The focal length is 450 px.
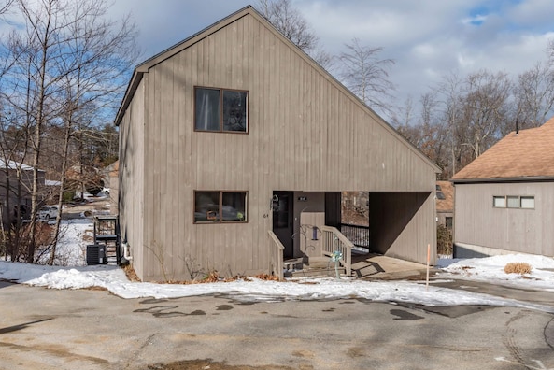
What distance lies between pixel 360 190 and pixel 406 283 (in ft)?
10.1

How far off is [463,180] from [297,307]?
15.6 m

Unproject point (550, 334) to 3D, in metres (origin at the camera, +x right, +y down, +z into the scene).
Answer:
(4.49, 2.44, 7.28)

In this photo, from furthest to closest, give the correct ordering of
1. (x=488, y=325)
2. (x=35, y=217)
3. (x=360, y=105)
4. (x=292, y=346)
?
1. (x=35, y=217)
2. (x=360, y=105)
3. (x=488, y=325)
4. (x=292, y=346)

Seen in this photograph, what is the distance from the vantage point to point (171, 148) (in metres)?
11.4

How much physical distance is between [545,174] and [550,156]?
1.86 meters

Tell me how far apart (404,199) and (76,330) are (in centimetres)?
1186

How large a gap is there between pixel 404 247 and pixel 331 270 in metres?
3.98

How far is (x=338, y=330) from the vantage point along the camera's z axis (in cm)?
722

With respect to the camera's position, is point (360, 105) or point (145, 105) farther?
point (360, 105)

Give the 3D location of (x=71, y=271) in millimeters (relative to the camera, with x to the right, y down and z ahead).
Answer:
(-5242, 2204, 11417)

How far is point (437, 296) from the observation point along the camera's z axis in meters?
10.00

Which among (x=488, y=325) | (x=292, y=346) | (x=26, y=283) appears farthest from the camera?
(x=26, y=283)

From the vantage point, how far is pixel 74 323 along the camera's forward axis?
7.48 meters

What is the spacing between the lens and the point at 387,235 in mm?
17081

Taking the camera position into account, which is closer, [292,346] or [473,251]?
[292,346]

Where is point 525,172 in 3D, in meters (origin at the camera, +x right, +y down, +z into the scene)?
(10.26, -0.52, 18.33)

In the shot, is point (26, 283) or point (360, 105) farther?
point (360, 105)

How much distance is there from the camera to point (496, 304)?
9.39 m

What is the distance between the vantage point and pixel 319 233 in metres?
15.3

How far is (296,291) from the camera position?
10398mm

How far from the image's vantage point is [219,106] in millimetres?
11955

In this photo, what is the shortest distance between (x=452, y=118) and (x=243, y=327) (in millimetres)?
52231
